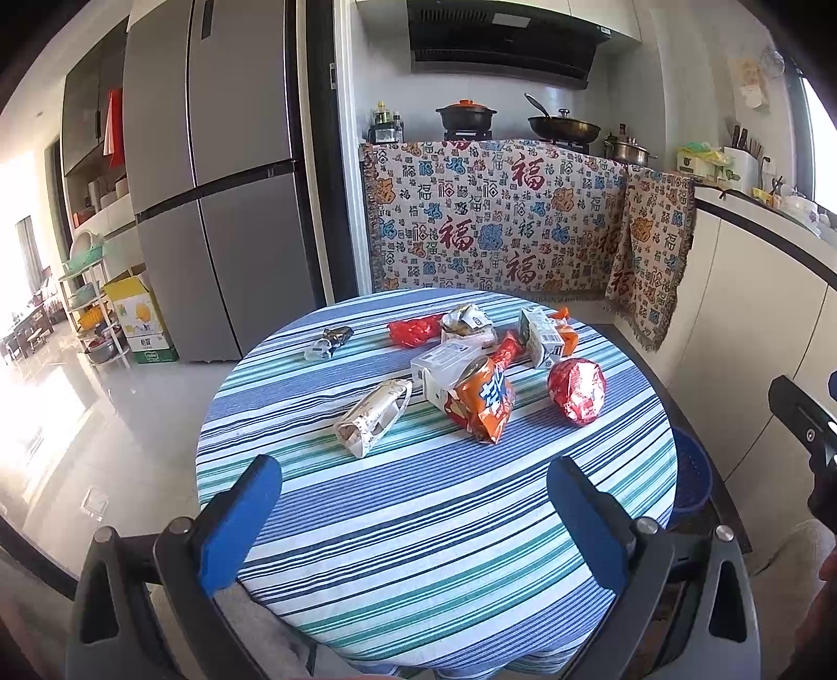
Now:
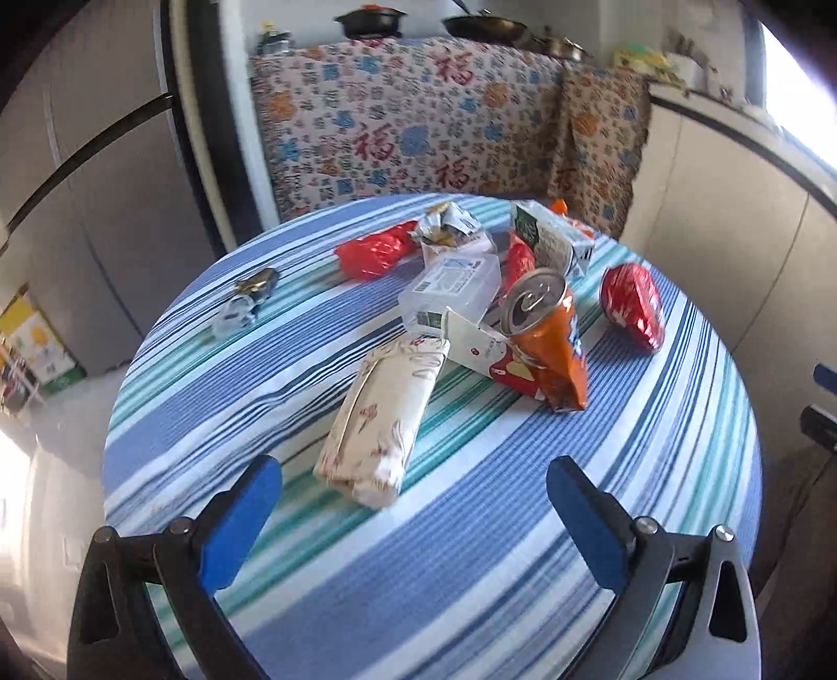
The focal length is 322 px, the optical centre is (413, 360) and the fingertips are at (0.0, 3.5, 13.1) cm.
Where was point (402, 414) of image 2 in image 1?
[374, 409]
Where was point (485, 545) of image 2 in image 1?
[401, 491]
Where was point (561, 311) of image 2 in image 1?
[479, 375]
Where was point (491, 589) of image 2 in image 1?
[394, 513]
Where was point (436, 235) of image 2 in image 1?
[454, 326]
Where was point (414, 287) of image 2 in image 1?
[421, 357]
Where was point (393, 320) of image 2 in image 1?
[408, 374]
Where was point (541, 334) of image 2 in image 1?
[466, 388]
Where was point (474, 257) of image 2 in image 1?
[468, 344]
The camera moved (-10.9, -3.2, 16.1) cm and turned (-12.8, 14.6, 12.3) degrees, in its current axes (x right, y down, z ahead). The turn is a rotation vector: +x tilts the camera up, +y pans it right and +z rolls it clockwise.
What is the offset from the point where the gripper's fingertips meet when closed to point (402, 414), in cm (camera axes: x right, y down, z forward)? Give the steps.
Match in image 1: (374, 409)
Lens distortion: small
Without the rotation = (374, 409) rotated by (12.8, -14.6, -12.3) degrees = (292, 354)
Disparity in x = 292 - 402 = -110 px
Pixels from centre = 292 - 413 = -121 px
Depth = (focal length * move right - pixels from centre * move ahead) / disparity = (322 * (-10.9) - (-121) * 16.1) / (-110) = (-3509.8 - (-1948.1)) / (-110) = -1561.7 / (-110) = 14.2 cm
Right of the camera = (x - centre x) * depth / focal length = (402 - 413) * 14.2 / 322 = -0.5 cm
Down from the camera = (y - centre y) * depth / focal length = (414 - 360) * 14.2 / 322 = 2.4 cm
From the fingertips = (right, down, depth) - fingertips = (-0.5, 2.4, 14.2) - (0.0, 3.5, 13.1) = (-0.5, -1.1, 1.1) cm
Between the fingers? maybe
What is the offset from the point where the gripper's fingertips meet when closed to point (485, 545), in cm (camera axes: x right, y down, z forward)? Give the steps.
Match in image 1: (401, 491)
Lens distortion: large, but it mostly cancels out here
Without the rotation = (401, 491) rotated by (12.8, -14.6, -12.3) degrees = (340, 424)
Disparity in x = 340 - 485 = -145 px
Pixels from centre = 340 - 413 = -73 px
Depth = (focal length * move right - pixels from centre * move ahead) / disparity = (322 * (-10.9) - (-73) * 16.1) / (-145) = (-3509.8 - (-1175.3)) / (-145) = -2334.5 / (-145) = 16.1 cm
Right of the camera: about 4.2 cm
Down from the camera: about 10.8 cm
From the fingertips = (right, down, depth) - fingertips = (4.2, 10.8, 16.1) - (0.0, 3.5, 13.1) = (4.2, 7.3, 3.0) cm
Between the fingers? no
